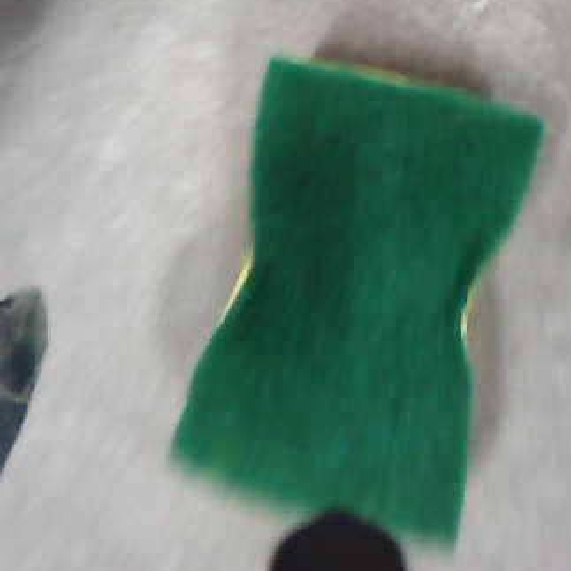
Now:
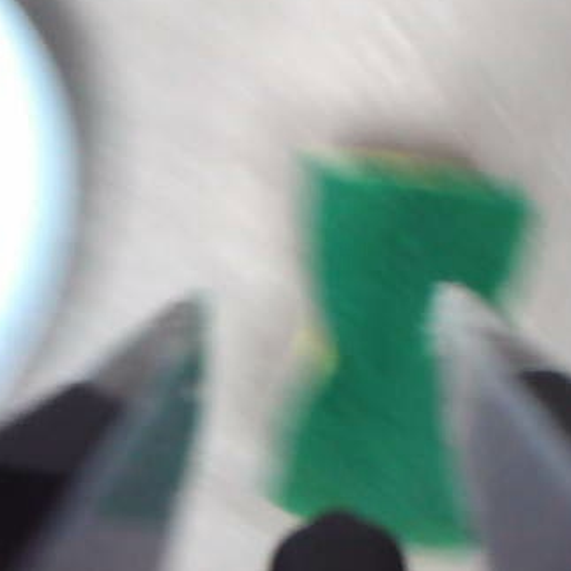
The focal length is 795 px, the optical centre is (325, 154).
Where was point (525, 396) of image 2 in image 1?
on the gripper
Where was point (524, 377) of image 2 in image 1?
on the gripper
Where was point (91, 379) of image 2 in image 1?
on the gripper
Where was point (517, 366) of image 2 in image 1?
on the gripper
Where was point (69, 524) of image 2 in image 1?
on the gripper
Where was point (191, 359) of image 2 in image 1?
on the gripper
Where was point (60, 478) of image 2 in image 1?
on the gripper
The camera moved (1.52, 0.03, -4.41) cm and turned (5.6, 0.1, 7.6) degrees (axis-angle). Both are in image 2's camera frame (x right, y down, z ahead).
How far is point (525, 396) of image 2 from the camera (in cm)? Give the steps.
In image 1: it moves with the camera, so can't triangulate
Estimated depth ≈ 9.4 cm
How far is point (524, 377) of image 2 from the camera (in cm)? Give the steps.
In image 1: it moves with the camera, so can't triangulate
Estimated depth ≈ 10.0 cm
